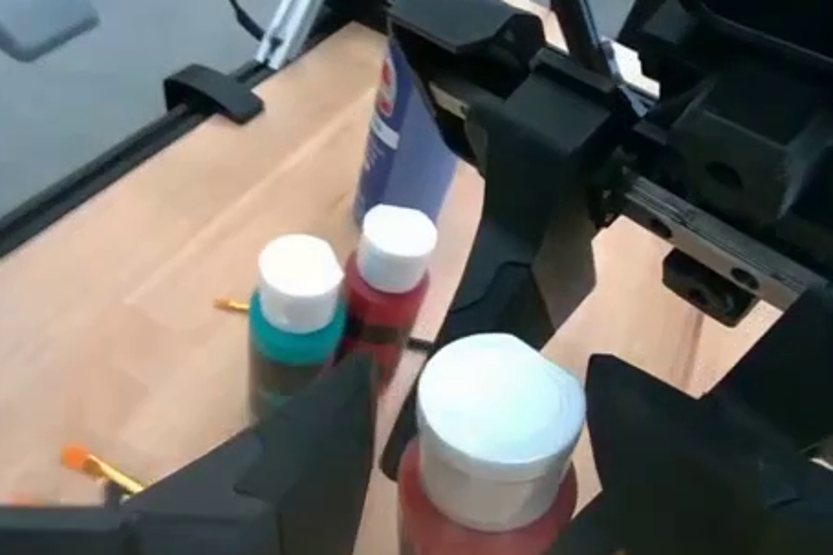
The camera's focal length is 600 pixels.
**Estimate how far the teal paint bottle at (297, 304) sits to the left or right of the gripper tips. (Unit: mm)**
Maybe 55 millimeters left.

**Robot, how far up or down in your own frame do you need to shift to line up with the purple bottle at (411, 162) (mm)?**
Roughly 24 millimeters up.

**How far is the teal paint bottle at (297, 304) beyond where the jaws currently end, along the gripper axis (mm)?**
Approx. 85 millimeters.

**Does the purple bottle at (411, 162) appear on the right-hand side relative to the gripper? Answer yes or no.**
no

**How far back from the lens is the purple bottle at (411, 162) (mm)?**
Roughly 296 millimeters from the viewpoint.

